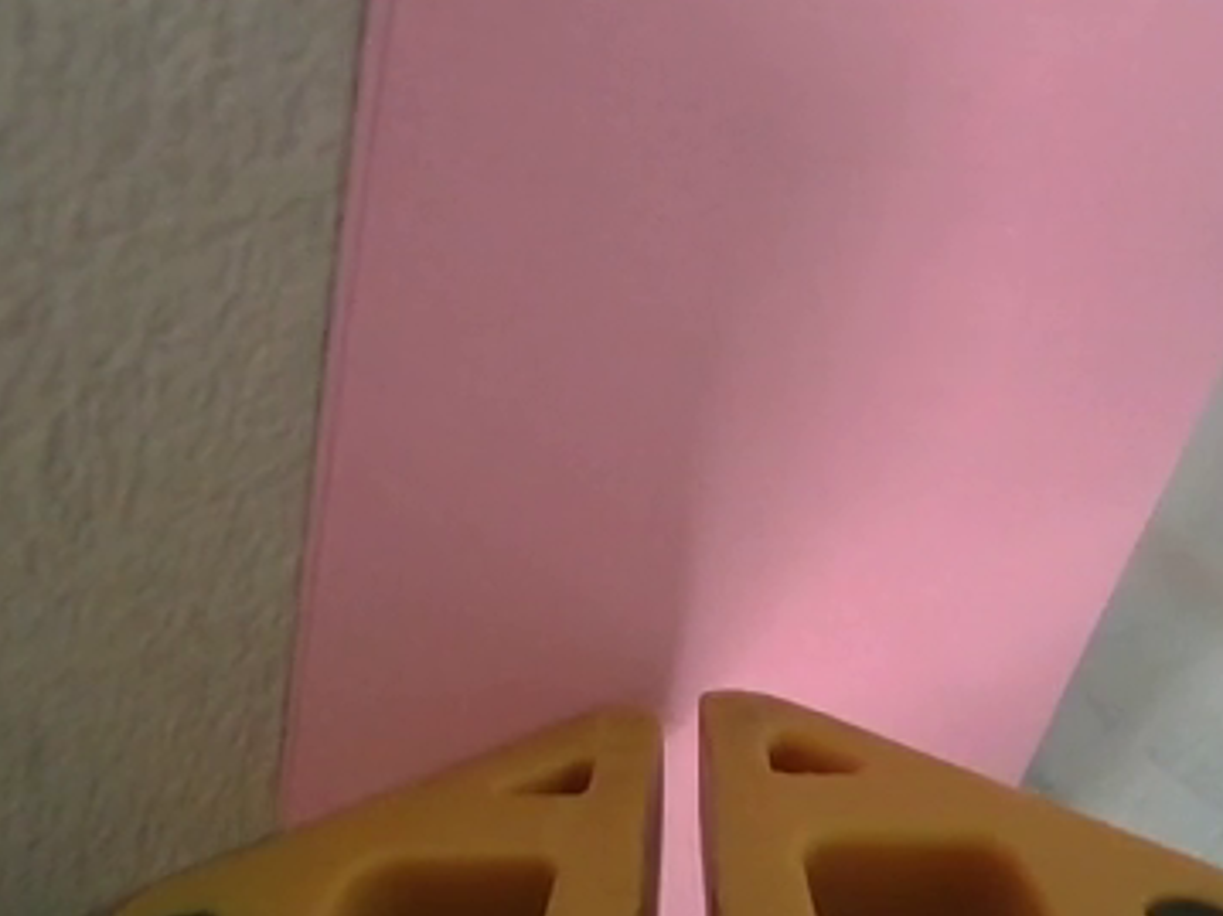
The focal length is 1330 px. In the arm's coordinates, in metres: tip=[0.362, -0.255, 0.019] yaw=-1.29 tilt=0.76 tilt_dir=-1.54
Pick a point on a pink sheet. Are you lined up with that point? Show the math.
Pink sheet: pixel (812, 240)
Spot straight below the gripper: (649, 733)
Offset right in the image ≈ 0.010 m
Offset up in the image ≈ 0.039 m
Image right, in the arm's axes = (cos(yaw), sin(yaw)) = (cos(-1.29), sin(-1.29)) = (0.277, -0.961)
Image up, in the arm's axes = (-sin(yaw), cos(yaw)) = (0.961, 0.277)
Move = offset right × image right + offset up × image up = 0.010 × (0.277, -0.961) + 0.039 × (0.961, 0.277) = (0.040, 0.001) m
Target = tip + move = (0.362, -0.255) + (0.040, 0.001) = (0.402, -0.254) m
Length of the move = √(0.040² + 0.001²) = 0.040 m
Lined up (within 0.02 m)? 0.040 ≥ 0.02, so no
